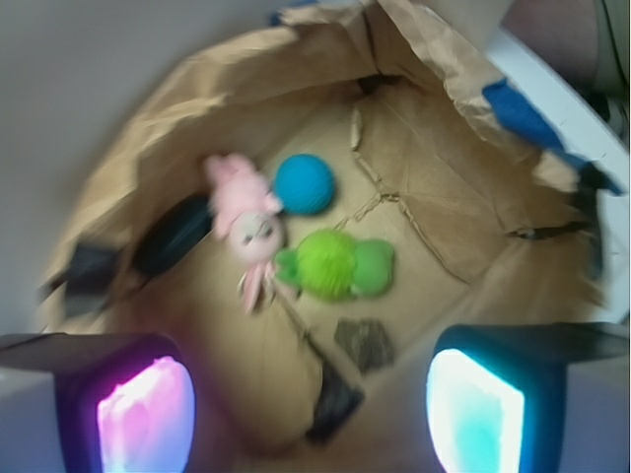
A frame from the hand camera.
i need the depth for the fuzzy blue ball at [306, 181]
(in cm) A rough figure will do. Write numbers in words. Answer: twenty-one centimetres
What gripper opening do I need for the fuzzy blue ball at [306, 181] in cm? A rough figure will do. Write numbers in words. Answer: four centimetres
